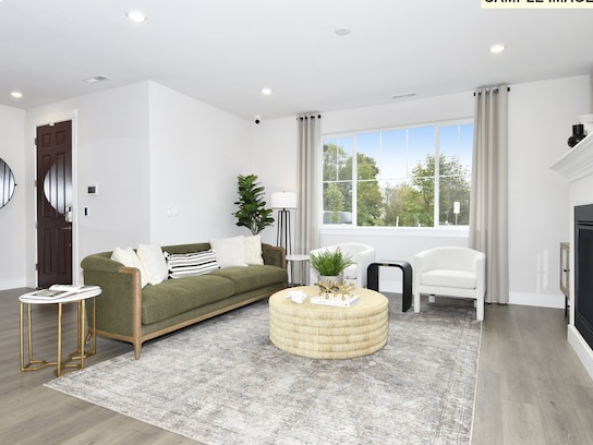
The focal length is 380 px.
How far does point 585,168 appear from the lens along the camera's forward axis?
2.70 m

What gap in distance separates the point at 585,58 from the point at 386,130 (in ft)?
8.35

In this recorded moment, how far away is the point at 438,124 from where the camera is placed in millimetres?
5485

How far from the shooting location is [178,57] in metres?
4.05

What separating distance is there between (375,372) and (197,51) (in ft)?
11.4

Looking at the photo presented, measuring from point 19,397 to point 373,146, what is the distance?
5196 mm

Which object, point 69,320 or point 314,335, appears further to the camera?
point 69,320

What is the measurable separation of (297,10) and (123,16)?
147cm

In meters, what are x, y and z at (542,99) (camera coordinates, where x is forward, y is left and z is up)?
(4.75, -3.12, 1.56)

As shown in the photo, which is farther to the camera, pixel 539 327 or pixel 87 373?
pixel 539 327

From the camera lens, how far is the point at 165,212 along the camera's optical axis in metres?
5.02

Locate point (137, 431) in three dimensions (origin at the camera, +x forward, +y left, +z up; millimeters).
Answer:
(2019, 834, -1099)

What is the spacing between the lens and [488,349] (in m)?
3.22

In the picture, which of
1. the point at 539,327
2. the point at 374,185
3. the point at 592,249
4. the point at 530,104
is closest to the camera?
the point at 592,249

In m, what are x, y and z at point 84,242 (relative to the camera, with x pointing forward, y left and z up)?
(5.32, 2.94, -0.28)

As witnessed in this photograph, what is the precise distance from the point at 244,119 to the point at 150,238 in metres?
2.91

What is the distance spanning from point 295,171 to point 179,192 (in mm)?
2026

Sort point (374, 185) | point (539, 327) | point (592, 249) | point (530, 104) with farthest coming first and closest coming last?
point (374, 185)
point (530, 104)
point (539, 327)
point (592, 249)

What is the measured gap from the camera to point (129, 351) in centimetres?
320

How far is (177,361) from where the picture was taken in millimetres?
2959

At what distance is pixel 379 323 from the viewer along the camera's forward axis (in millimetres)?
3121

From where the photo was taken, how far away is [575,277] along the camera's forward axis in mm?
3189

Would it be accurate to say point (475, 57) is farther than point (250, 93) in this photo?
No
